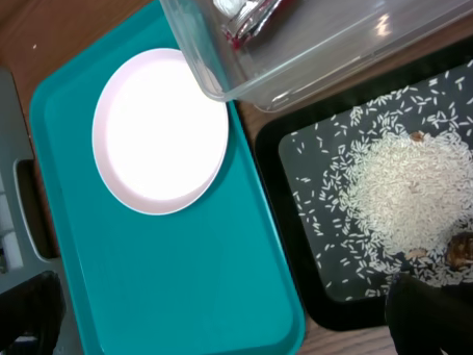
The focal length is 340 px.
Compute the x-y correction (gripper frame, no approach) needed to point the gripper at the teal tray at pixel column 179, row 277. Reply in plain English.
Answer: The gripper should go 5.2 cm left and 20.7 cm down.
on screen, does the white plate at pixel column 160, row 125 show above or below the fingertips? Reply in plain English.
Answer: In the image, the white plate at pixel column 160, row 125 is above the fingertips.
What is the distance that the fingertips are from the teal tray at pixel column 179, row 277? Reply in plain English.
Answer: Approximately 31.2 cm.
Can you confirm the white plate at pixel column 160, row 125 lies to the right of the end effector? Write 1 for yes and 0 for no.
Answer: 0
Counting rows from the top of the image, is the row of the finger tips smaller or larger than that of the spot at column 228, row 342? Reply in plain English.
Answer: The row number is smaller for the finger tips.
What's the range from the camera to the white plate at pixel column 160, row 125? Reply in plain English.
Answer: Estimated at 39.7 cm.
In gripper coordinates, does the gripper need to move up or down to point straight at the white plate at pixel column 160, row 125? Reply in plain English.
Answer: Shift down.
